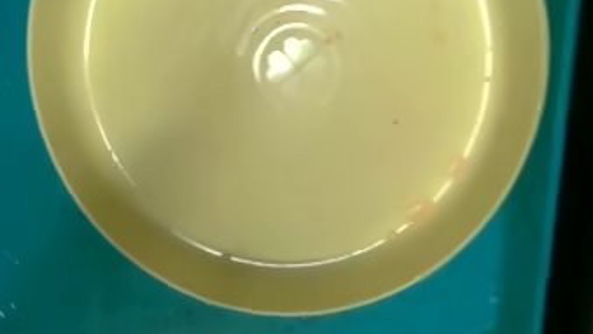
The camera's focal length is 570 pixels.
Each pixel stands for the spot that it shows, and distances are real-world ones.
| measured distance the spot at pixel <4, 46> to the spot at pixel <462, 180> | 179 mm |
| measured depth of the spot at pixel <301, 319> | 232 mm |
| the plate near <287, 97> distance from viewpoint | 218 mm |
